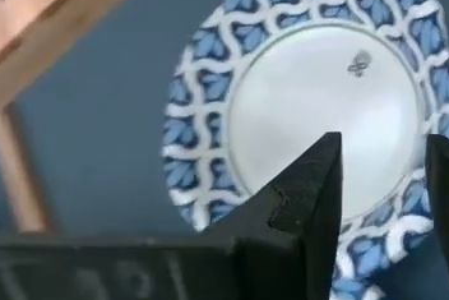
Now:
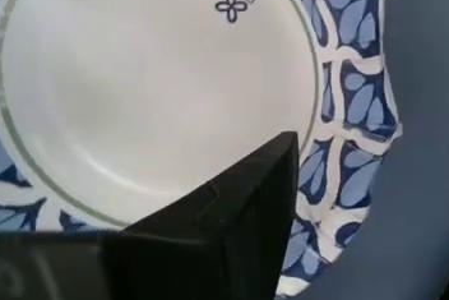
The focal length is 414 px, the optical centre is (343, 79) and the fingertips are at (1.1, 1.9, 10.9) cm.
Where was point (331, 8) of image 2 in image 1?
[414, 37]
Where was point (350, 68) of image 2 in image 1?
[433, 69]
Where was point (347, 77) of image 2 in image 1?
[434, 77]
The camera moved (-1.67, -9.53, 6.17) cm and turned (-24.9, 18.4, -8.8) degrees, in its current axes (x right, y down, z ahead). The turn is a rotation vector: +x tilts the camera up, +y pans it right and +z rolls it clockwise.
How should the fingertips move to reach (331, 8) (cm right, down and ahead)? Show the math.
Same point in image 1: (414, 37)
Lens distortion: small
Corrected for the turn = (414, 37) rotated by (24.9, -18.4, 8.8) degrees = (301, -164)
Shift in y = -164 − 8 = -172 px
Pixels from centre = -164 − 79 = -243 px
Depth = (focal length × move down − pixels from centre × move ahead) ÷ shift = (414 × (-9.53) − (-243) × 6.17) ÷ (-172) = (-3945.42 − (-1499.31)) ÷ (-172) = -2446.11 ÷ (-172) = 14.2 cm
Right of the camera = (x − centre x) × depth ÷ focal length = (331 − 343) × 14.2 ÷ 414 = -0.4 cm
Down from the camera = (y − centre y) × depth ÷ focal length = (8 − 79) × 14.2 ÷ 414 = -2.4 cm
From the fingertips = (right, down, depth) − fingertips = (-0.4, -2.4, 14.2) − (1.1, 1.9, 10.9) = (-1.5, -4.3, 3.3) cm
Between the fingers? no
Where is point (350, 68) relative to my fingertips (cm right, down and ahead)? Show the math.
Same point in image 1: (433, 69)
Lens distortion: small
Corrected for the turn = (433, 69) rotated by (24.9, -18.4, 8.8) degrees = (315, -119)
Shift in y = -119 − 68 = -187 px
Pixels from centre = -119 − 79 = -198 px
Depth = (focal length × move down − pixels from centre × move ahead) ÷ shift = (414 × (-9.53) − (-198) × 6.17) ÷ (-187) = (-3945.42 − (-1221.66)) ÷ (-187) = -2723.76 ÷ (-187) = 14.6 cm
Right of the camera = (x − centre x) × depth ÷ focal length = (350 − 343) × 14.6 ÷ 414 = 0.2 cm
Down from the camera = (y − centre y) × depth ÷ focal length = (68 − 79) × 14.6 ÷ 414 = -0.4 cm
From the fingertips = (right, down, depth) − fingertips = (0.2, -0.4, 14.6) − (1.1, 1.9, 10.9) = (-0.9, -2.3, 3.7) cm
Between the fingers? no
